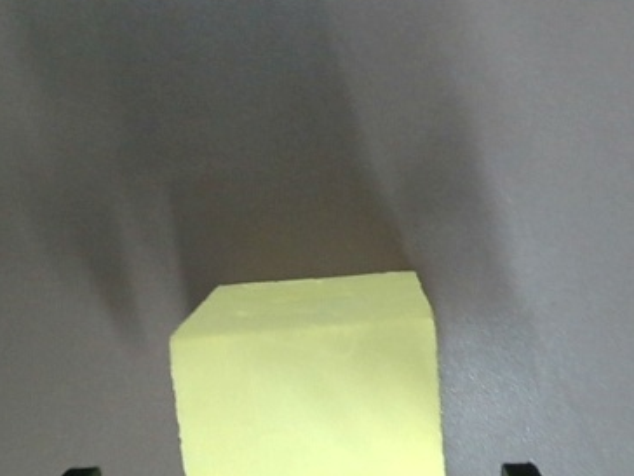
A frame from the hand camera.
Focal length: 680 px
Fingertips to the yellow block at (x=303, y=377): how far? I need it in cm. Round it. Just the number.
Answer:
3
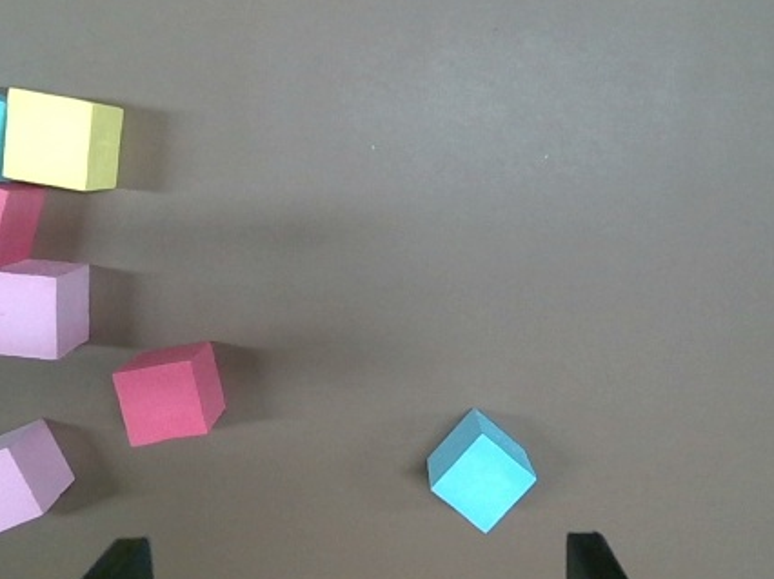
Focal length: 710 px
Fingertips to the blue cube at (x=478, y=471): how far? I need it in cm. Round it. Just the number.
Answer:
39
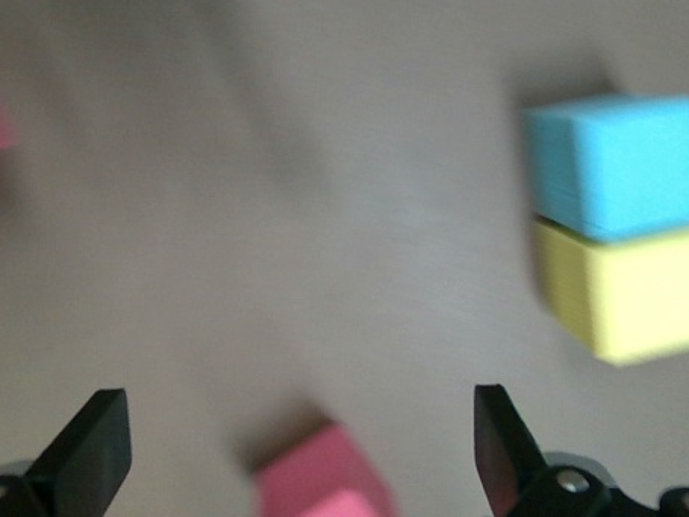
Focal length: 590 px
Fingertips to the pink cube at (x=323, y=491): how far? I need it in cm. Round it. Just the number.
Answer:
16
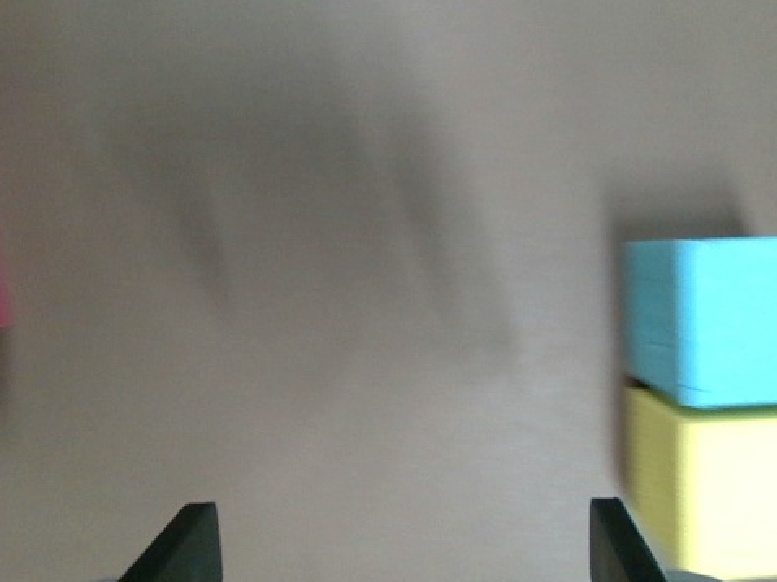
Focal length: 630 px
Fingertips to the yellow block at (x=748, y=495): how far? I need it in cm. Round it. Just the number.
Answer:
13
